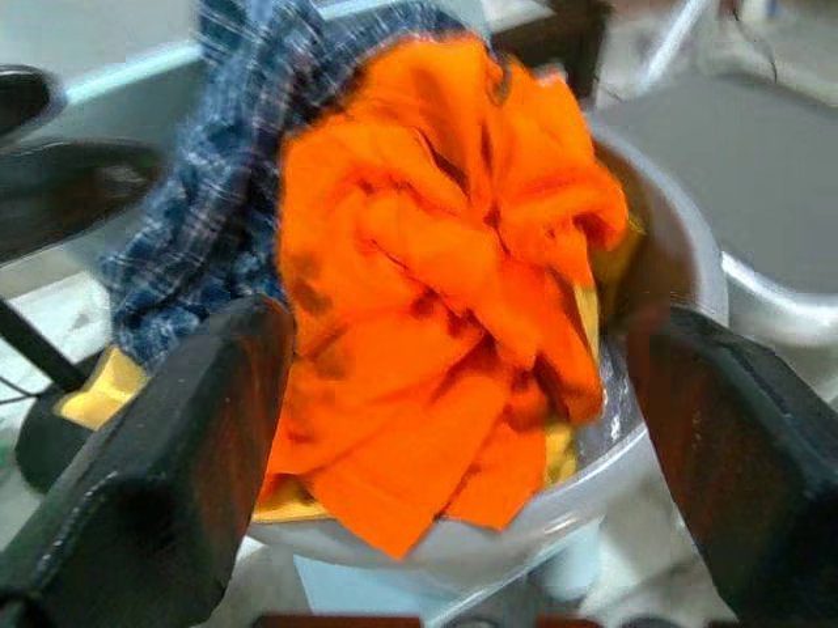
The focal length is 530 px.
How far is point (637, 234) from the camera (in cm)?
32.8
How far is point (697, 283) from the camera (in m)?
0.281
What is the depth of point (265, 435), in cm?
9.0
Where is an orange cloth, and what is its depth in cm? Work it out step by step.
Location: (449, 202)
Edges: (284, 284), (577, 310)
Span in the image = sqrt((577 - 284)^2 + (310 - 284)^2) = 294 px
Real span ≈ 12.9 cm
Distance = focal length * real span / span in the image = 530 * 12.9 / 294 = 23.3 cm
